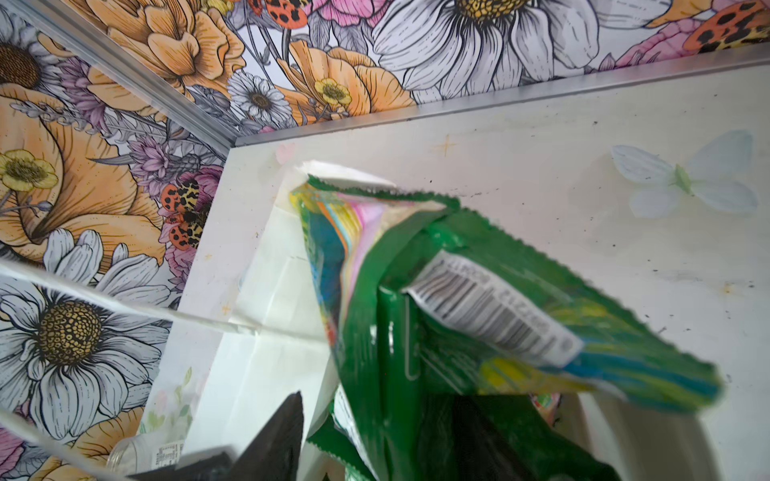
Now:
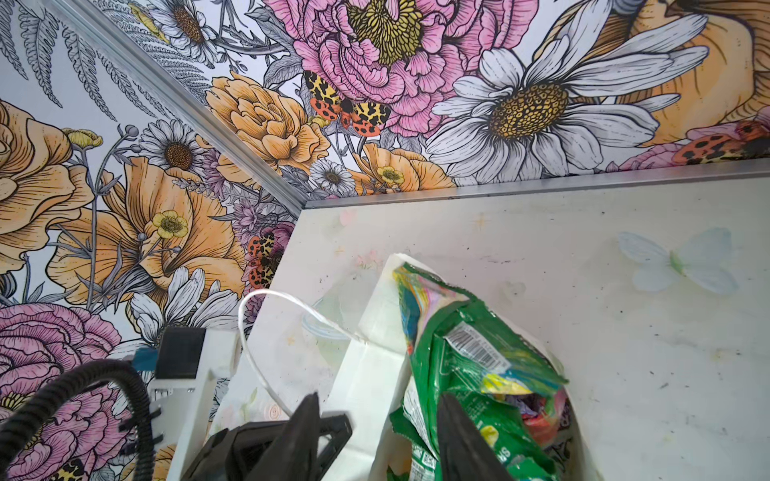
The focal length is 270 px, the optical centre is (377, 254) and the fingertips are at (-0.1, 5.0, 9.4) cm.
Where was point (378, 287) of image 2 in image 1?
[270, 233]
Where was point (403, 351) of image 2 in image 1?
[323, 337]
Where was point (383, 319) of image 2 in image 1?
[289, 287]
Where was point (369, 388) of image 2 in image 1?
[270, 403]
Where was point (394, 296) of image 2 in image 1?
[299, 242]
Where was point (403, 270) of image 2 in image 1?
[308, 189]
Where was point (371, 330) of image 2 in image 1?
[267, 310]
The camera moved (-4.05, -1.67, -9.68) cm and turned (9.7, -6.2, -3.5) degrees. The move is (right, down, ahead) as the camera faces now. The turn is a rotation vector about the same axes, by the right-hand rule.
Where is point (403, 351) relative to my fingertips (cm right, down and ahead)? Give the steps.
In image 1: (323, 337)
Lens distortion: small
Corrected for the turn = (323, 337) rotated by (-9.7, 6.2, 3.5) degrees = (344, 385)
Parallax in x = 344 - 403 = -59 px
Pixels from centre = 344 - 377 = -33 px
Depth = (focal length · move right - pixels from centre · move ahead) / parallax = (270 · (-4.05) - (-33) · (-9.68)) / (-59) = (-1093.5 - 319.44) / (-59) = -1412.94 / (-59) = 23.9 cm
Right of the camera ≈ 2.3 cm
Down from the camera ≈ 8.1 cm
Offset = (right, down, depth) - fingertips = (2.3, 8.1, 23.9) - (-0.1, 5.0, 9.4) = (2.4, 3.1, 14.5) cm
If I closed now, would that point be between the fingertips? no
